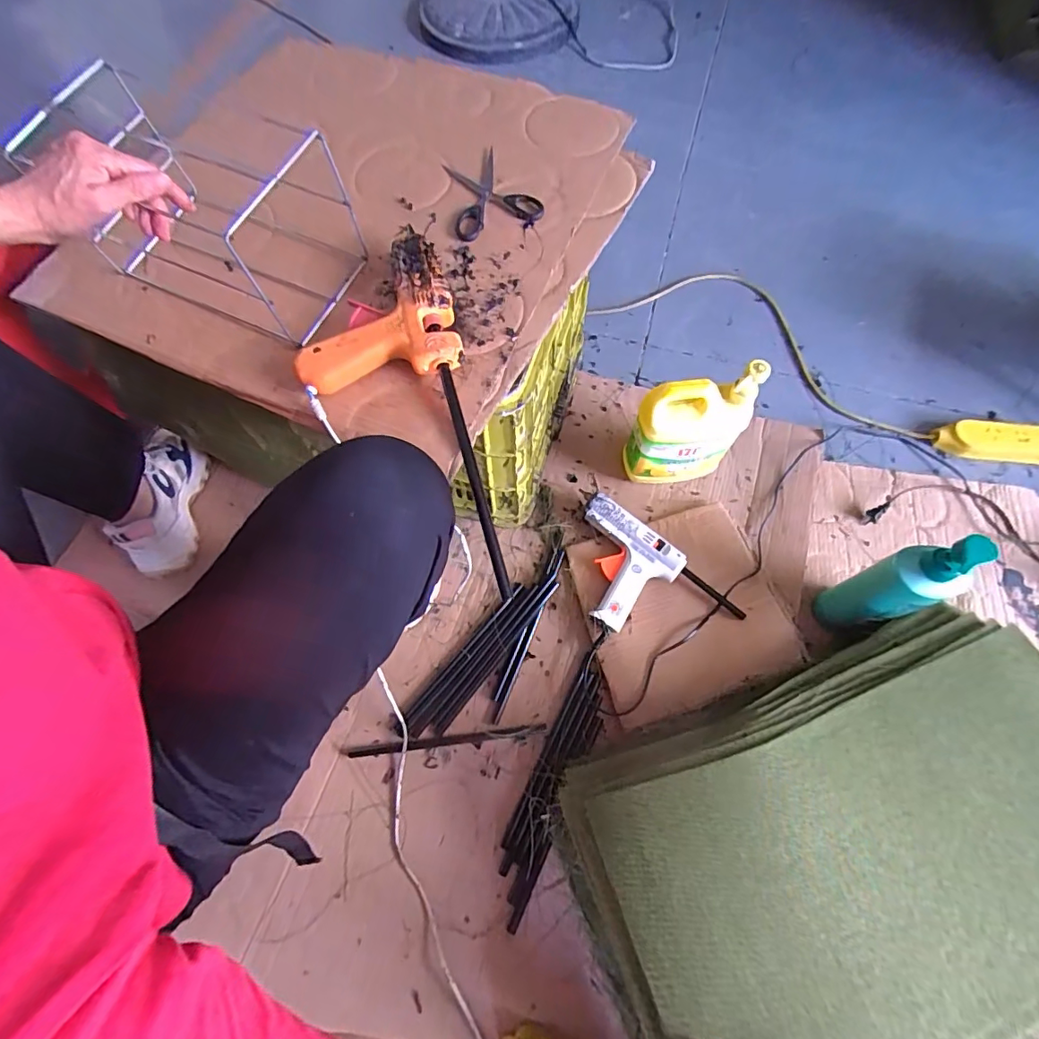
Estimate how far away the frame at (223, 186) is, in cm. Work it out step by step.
Opposite edges: (20, 126), (365, 266)
True size across the view ~ 38.1 cm
Size in the image = sqrt((365 - 20)**2 + (266 - 126)**2) = 372 px
Focal length ~ 510 px
Depth = focal length * true size / size in the image = 510 * 38.1 / 372 = 52.2 cm
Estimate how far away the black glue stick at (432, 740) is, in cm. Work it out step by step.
Opposite edges: (343, 755), (545, 729)
True size across the view ~ 27.6 cm
Size in the image = sqrt((545 - 343)**2 + (755 - 729)**2) = 204 px
Depth = focal length * true size / size in the image = 510 * 27.6 / 204 = 69.0 cm
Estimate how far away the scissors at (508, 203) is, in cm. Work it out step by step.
Opposite edges: (454, 227), (543, 204)
True size across the view ~ 11.0 cm
Size in the image = sqrt((543 - 454)**2 + (227 - 204)**2) = 92 px
Depth = focal length * true size / size in the image = 510 * 11.0 / 92 = 61.0 cm
